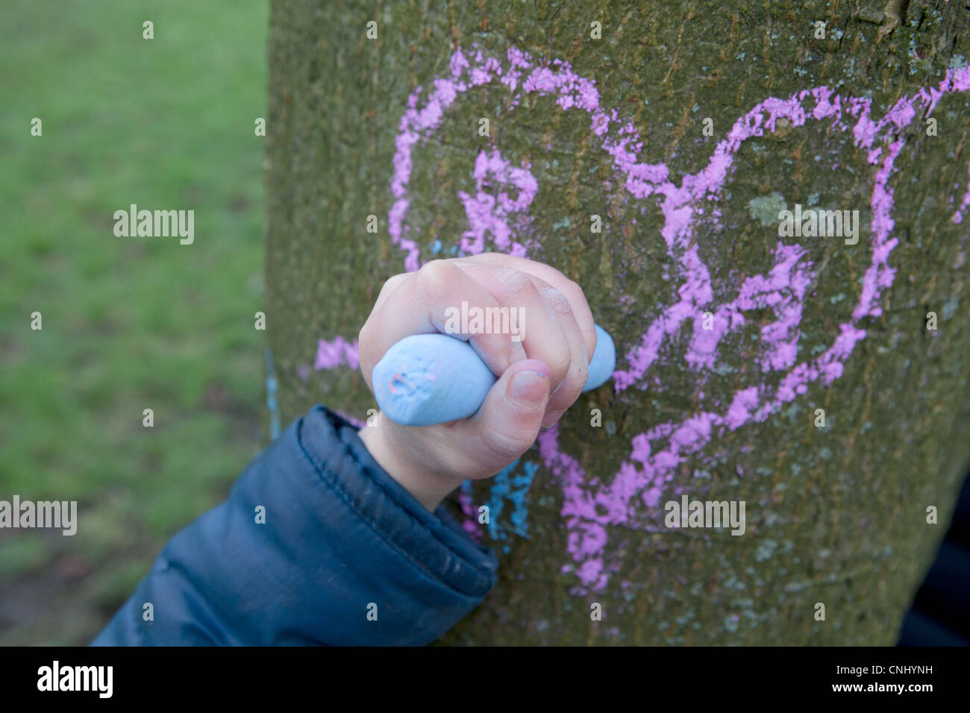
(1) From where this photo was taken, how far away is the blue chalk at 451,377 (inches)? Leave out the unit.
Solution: 13.1
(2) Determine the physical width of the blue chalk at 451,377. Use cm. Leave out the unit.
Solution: 2.7
